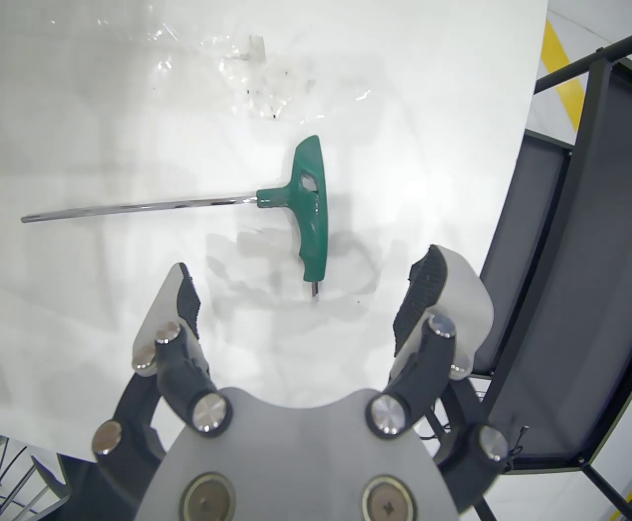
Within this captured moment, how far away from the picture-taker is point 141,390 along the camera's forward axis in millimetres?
72

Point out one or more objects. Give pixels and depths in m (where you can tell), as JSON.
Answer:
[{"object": "crumpled clear plastic bag", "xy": [261, 84]}, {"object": "white table", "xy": [419, 98], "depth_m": 0.121}, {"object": "green T-handle hex key", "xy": [312, 207], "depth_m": 0.122}]

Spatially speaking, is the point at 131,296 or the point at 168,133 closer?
the point at 168,133

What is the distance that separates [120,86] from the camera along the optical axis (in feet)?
0.39

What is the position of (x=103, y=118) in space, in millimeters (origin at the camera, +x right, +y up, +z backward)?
(-111, 74, -122)

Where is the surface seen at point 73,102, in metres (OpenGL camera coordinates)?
(-0.129, 0.084, -0.119)

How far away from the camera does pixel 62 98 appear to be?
11.8 cm

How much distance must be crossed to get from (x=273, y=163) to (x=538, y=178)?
84.9cm

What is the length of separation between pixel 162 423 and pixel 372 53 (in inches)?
11.25

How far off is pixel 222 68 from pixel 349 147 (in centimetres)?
7.7

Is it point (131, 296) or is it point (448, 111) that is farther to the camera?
point (131, 296)

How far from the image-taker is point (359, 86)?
0.391 feet

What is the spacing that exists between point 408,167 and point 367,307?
8.9cm

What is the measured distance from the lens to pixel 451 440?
0.07m

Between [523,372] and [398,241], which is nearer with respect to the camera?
[398,241]

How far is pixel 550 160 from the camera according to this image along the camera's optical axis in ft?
1.95

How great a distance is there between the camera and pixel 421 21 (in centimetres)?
11.1

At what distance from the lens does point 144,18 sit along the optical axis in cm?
10.9
